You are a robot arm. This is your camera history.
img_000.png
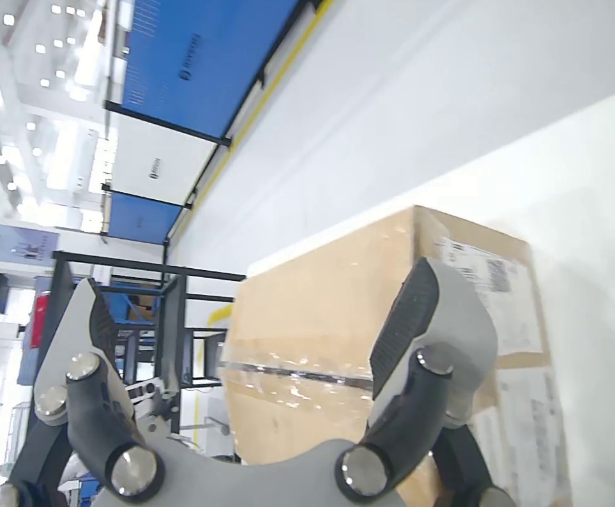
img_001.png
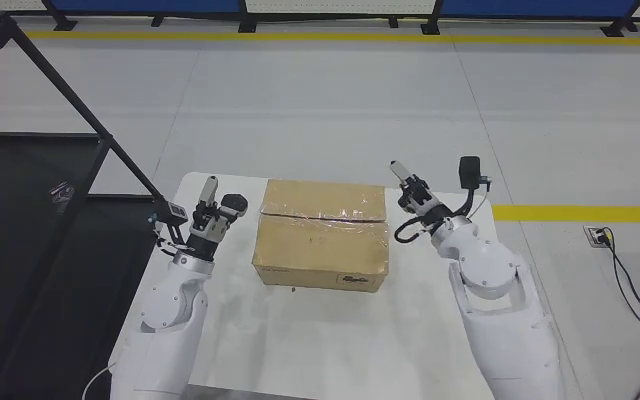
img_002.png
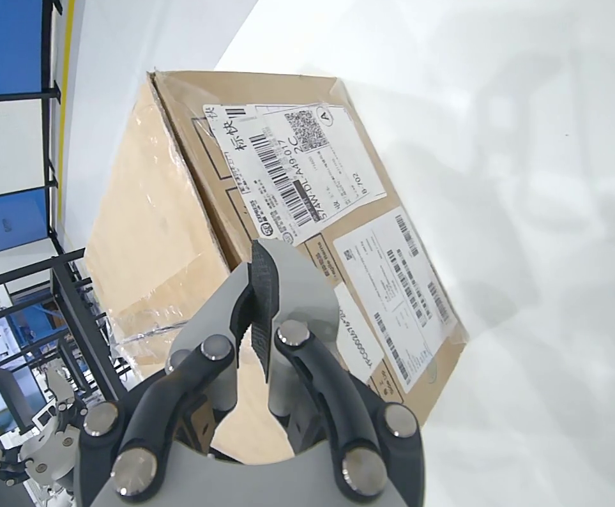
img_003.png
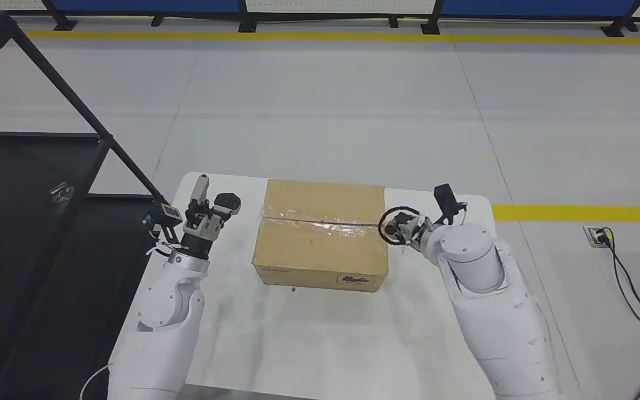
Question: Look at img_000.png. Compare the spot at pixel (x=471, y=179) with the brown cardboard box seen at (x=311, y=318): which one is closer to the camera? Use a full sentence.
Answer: For the spot at pixel (x=471, y=179) versus the brown cardboard box seen at (x=311, y=318), closer to the camera is the brown cardboard box seen at (x=311, y=318).

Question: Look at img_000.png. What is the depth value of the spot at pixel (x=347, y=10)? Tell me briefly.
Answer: The depth of the spot at pixel (x=347, y=10) is 1649 millimeters.

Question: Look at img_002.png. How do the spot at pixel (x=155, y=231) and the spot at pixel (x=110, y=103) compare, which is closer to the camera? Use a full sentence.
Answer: In the comparison between the spot at pixel (x=155, y=231) and the spot at pixel (x=110, y=103), the closer to the camera is the spot at pixel (x=155, y=231).

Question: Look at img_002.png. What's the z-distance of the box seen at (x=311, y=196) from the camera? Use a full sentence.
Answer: The camera is separated from the box seen at (x=311, y=196) by 183 millimeters.

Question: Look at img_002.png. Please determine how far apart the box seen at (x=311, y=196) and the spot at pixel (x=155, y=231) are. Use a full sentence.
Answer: Taking depth into account, the box seen at (x=311, y=196) and the spot at pixel (x=155, y=231) are 99 millimeters apart.

